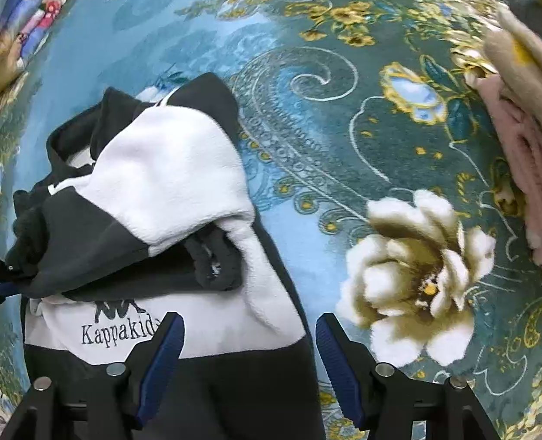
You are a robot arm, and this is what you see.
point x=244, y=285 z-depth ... 21.2 centimetres.
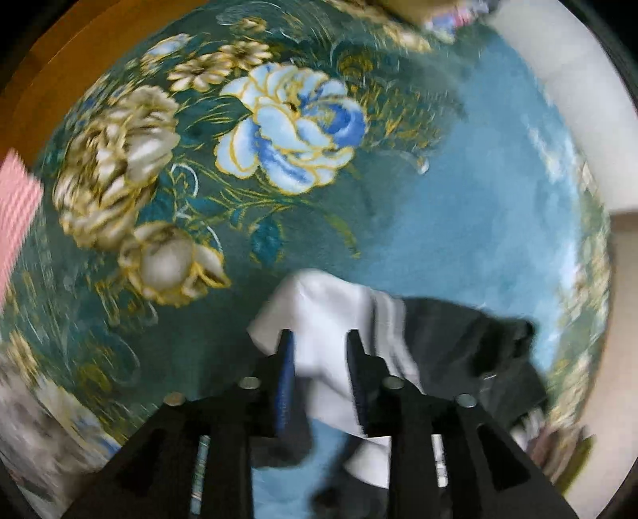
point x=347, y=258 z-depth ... 25.4 centimetres.
